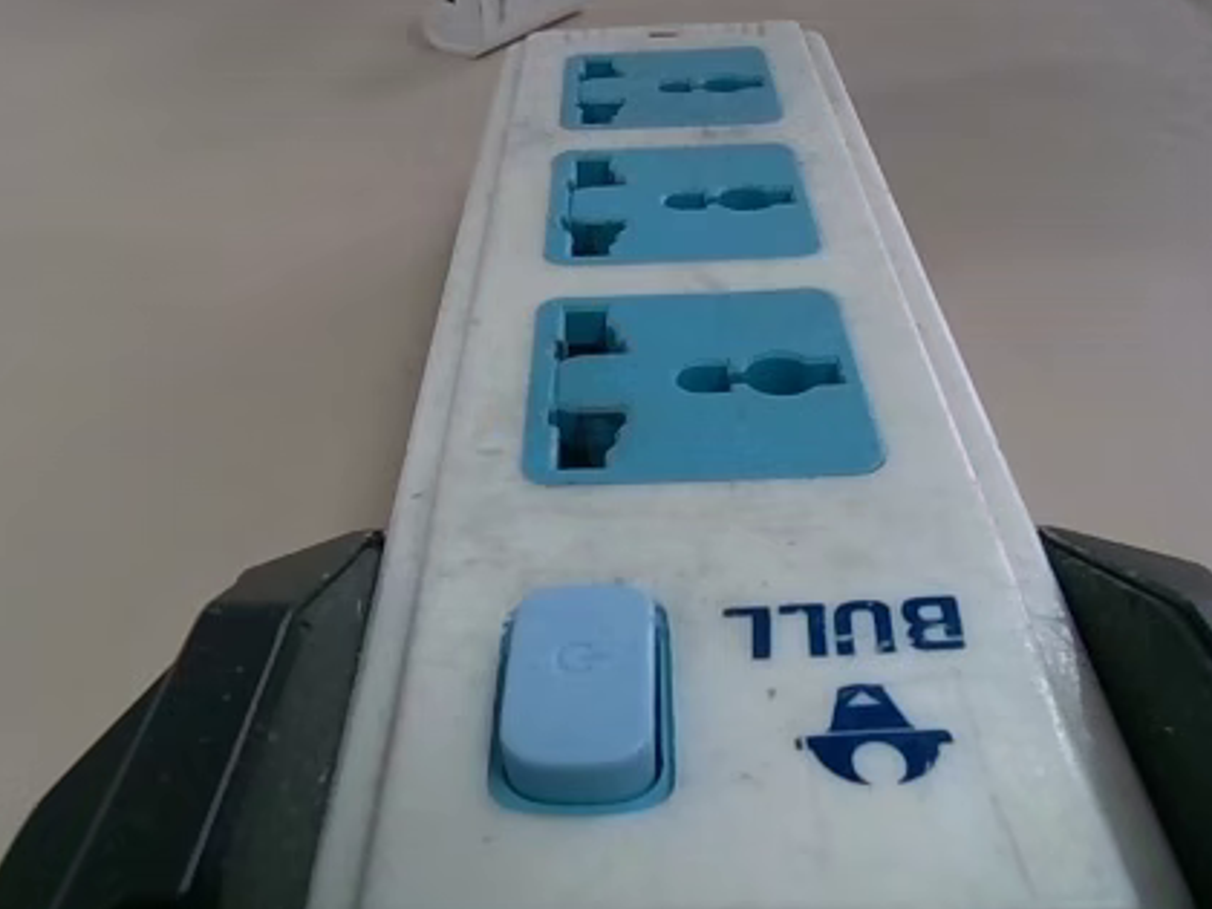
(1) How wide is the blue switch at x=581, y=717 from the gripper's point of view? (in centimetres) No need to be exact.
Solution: roughly 1 centimetre
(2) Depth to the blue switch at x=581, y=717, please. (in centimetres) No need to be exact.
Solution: roughly 8 centimetres
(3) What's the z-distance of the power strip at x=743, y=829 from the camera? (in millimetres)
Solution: roughly 72 millimetres
